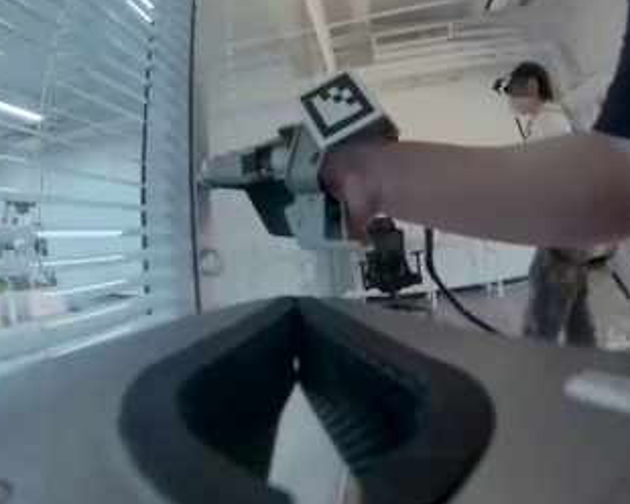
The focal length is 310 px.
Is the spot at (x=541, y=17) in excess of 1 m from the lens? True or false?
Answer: true
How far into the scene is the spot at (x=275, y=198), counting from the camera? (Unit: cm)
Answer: about 31.4 cm
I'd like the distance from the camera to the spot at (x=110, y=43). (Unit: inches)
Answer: about 7.6 in
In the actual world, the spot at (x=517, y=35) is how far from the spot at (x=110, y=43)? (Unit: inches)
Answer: about 152.7 in
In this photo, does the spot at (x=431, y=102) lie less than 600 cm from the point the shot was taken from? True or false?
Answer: true
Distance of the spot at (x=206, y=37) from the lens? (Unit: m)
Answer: about 0.343 m
